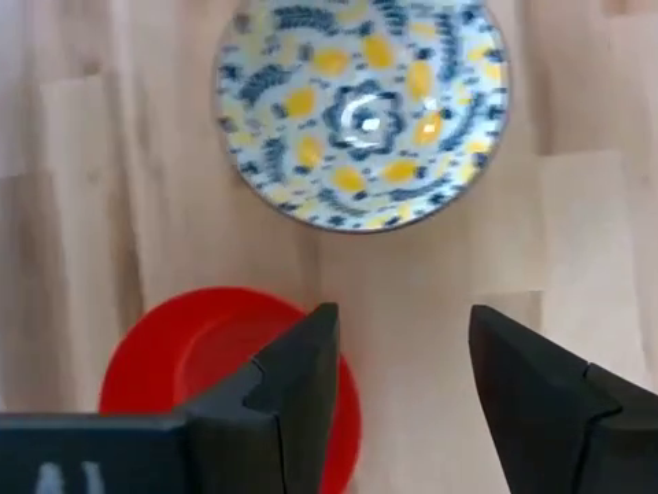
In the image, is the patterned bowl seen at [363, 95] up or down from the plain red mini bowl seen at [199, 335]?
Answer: Up.
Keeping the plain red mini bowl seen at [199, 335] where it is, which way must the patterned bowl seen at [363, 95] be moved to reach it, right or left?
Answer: Left.
